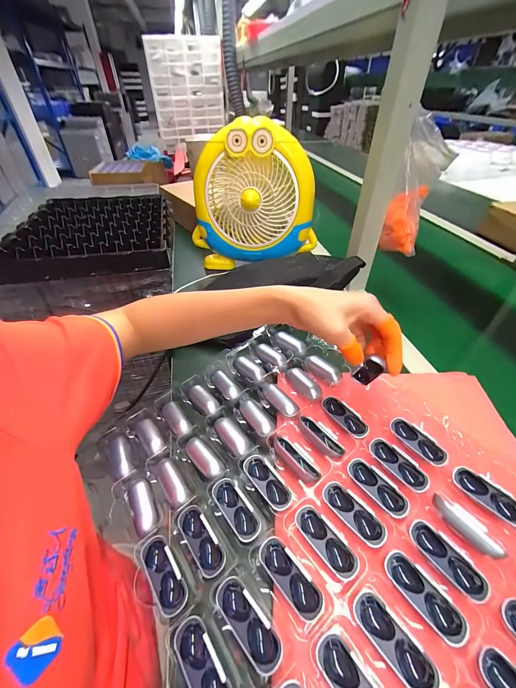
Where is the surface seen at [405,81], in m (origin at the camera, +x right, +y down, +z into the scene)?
(0.189, -0.336, 0.363)

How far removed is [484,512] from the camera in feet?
0.847

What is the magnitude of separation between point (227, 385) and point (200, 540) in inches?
6.82

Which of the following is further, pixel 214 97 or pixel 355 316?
pixel 214 97

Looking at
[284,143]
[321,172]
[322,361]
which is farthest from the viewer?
[321,172]

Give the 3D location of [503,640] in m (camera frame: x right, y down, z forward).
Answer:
(0.172, 0.207, 0.199)

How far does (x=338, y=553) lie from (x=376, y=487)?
6.9 cm

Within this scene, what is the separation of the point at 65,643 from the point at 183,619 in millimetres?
80

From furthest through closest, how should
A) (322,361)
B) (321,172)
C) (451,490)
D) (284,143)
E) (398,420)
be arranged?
(321,172), (284,143), (322,361), (398,420), (451,490)

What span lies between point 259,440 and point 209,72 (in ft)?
7.631

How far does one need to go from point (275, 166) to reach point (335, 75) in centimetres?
166.6

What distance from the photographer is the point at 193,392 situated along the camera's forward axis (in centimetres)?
37.9

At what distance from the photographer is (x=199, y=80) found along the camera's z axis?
1.887 m

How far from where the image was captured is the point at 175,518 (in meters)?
0.269

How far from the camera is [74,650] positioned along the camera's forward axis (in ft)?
0.576

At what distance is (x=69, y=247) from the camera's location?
592 millimetres

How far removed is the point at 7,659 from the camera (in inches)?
5.82

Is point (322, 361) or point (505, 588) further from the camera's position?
point (322, 361)

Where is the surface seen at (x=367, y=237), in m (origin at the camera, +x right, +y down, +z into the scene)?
(0.196, -0.192, 0.509)

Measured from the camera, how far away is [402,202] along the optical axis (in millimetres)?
491

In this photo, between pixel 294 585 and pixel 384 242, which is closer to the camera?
pixel 294 585

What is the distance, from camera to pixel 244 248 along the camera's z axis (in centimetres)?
61.5

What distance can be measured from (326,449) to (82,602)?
228mm
